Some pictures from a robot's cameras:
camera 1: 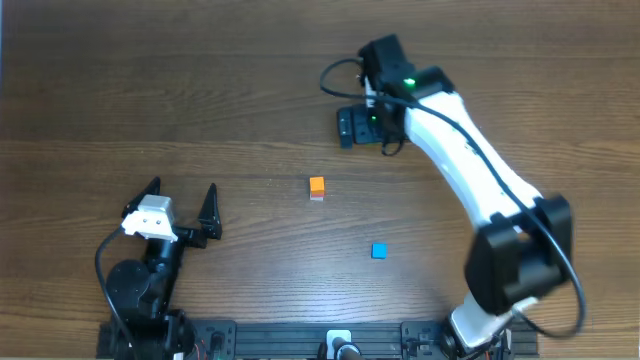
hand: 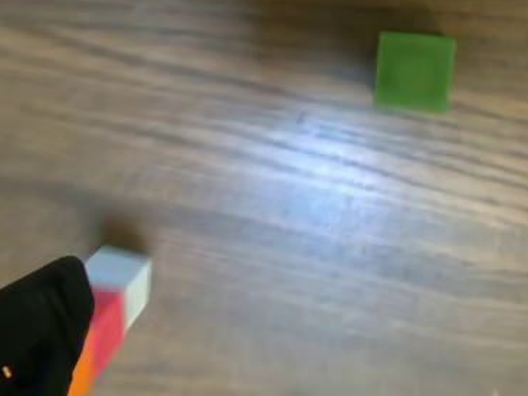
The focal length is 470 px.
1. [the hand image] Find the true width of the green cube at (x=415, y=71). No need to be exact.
3 centimetres
